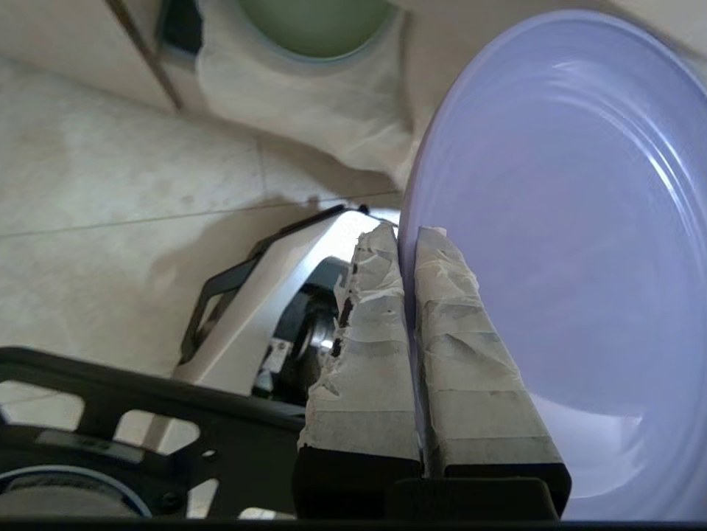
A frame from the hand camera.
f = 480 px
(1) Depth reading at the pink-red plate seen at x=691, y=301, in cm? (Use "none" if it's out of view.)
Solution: none
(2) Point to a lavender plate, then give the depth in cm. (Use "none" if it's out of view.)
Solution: x=613, y=258, 19 cm
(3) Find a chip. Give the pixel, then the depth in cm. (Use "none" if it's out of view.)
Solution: none
